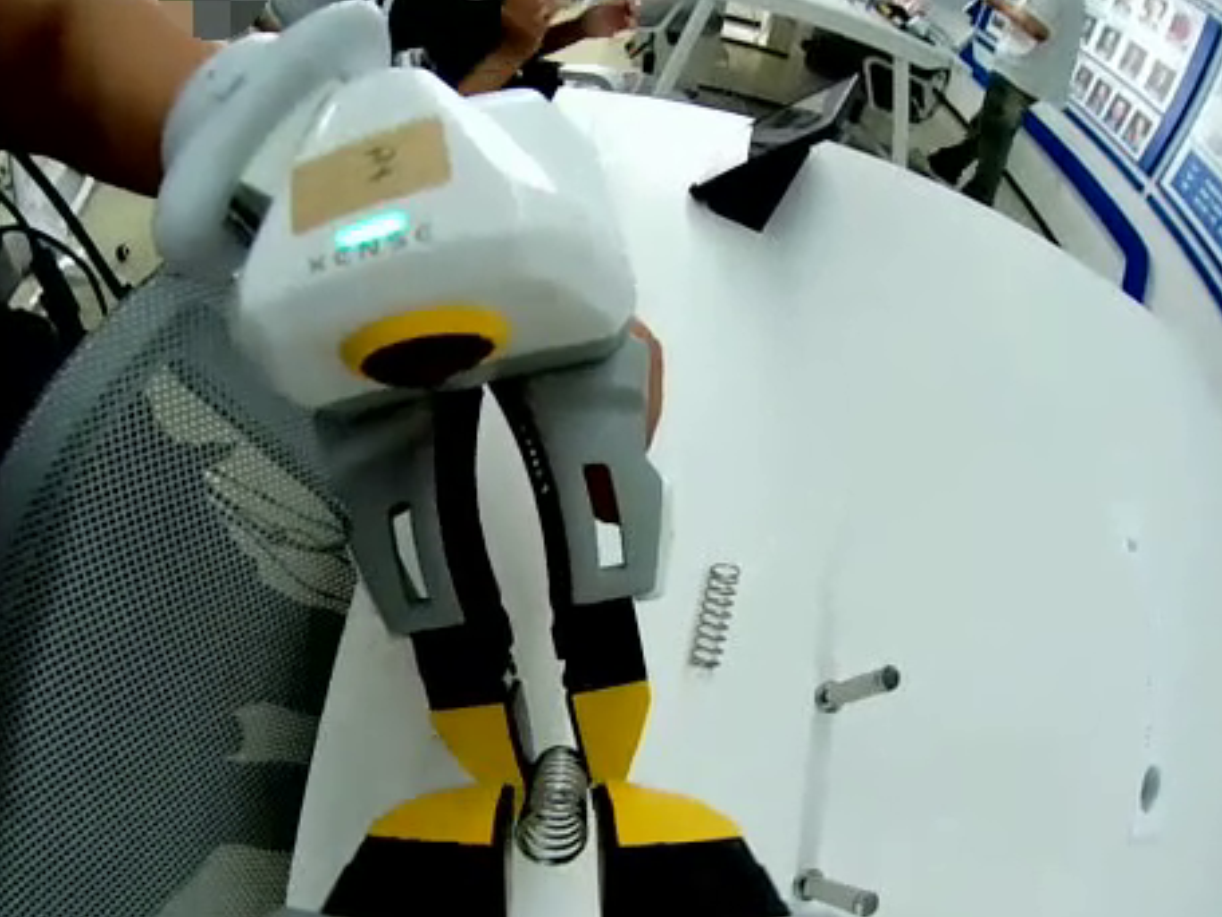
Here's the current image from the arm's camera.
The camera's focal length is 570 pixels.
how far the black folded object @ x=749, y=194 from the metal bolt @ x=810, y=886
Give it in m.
0.501 m
